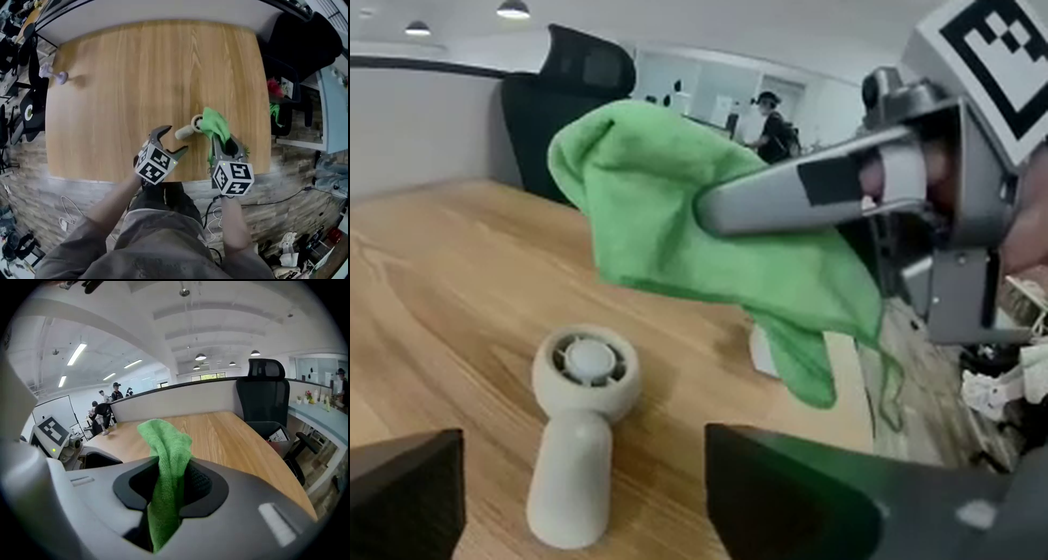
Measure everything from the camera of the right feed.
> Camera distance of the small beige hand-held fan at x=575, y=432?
15.7cm
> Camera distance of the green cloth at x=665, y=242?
15.3cm
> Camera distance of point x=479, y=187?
56.2cm
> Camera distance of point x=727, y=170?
16.2cm
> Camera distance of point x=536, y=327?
26.5cm
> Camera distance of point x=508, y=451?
15.9cm
